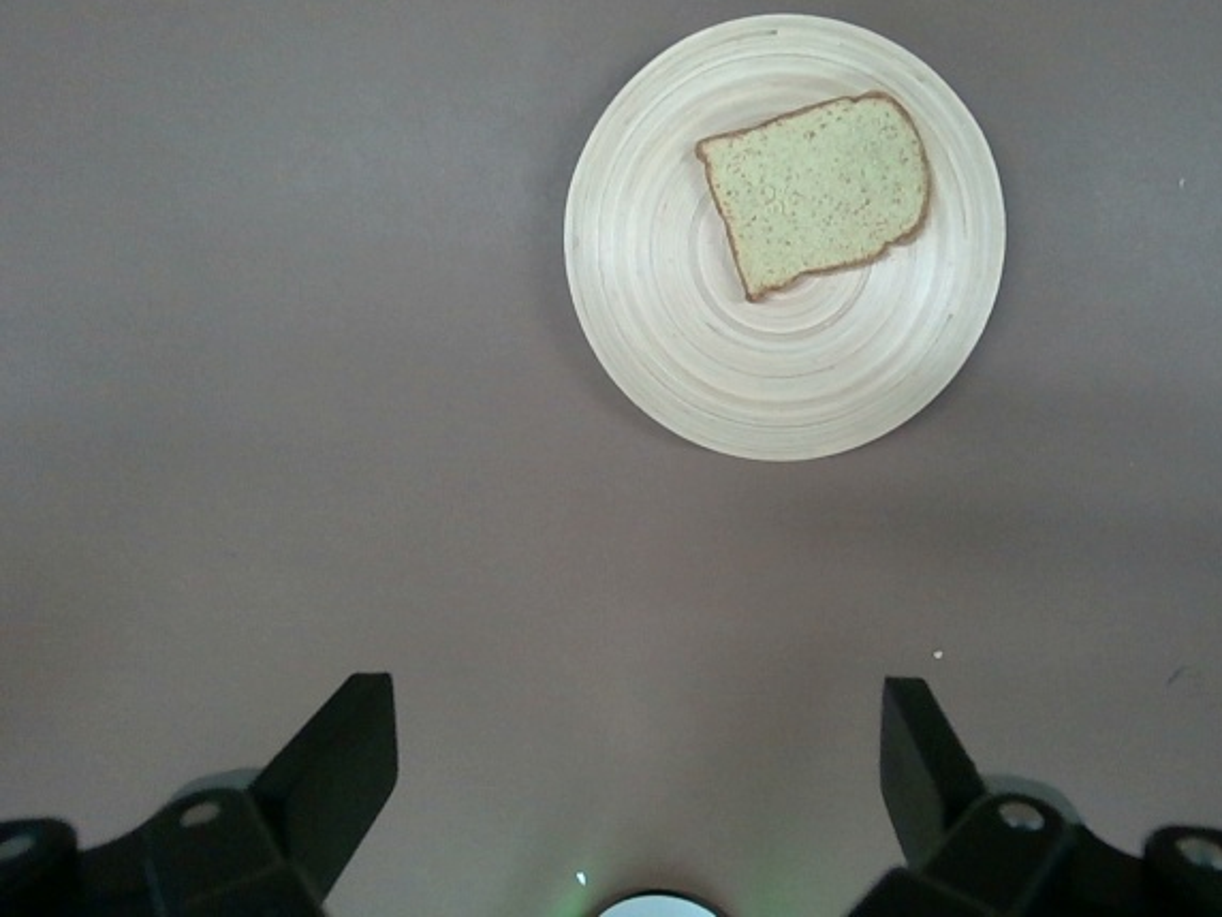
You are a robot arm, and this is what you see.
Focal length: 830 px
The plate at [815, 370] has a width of 0.31 metres.
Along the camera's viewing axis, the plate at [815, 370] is 0.61 metres out.
